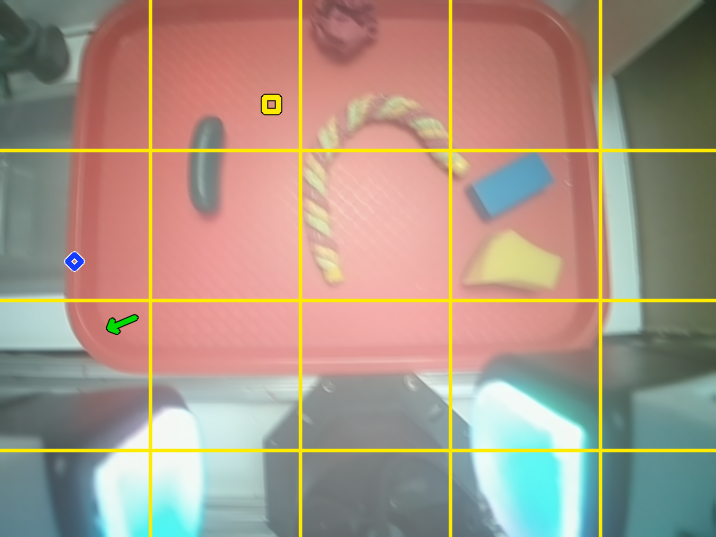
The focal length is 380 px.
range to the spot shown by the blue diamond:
27 cm
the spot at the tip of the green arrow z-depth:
27 cm
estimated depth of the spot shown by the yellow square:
30 cm
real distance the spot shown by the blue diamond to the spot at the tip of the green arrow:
6 cm
